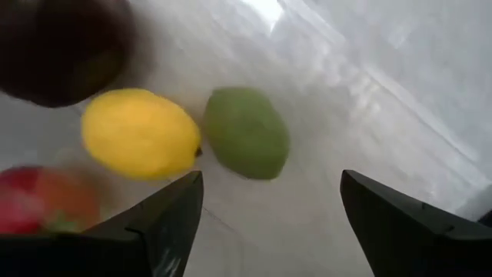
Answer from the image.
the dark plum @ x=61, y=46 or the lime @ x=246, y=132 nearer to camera The dark plum, I think.
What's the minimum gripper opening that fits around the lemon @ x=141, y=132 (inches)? Around 2.3 in, I'd say.
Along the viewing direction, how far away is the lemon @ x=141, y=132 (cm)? The lemon @ x=141, y=132 sits about 12.1 cm away.
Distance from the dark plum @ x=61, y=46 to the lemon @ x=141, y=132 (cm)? Close to 5.0 cm.
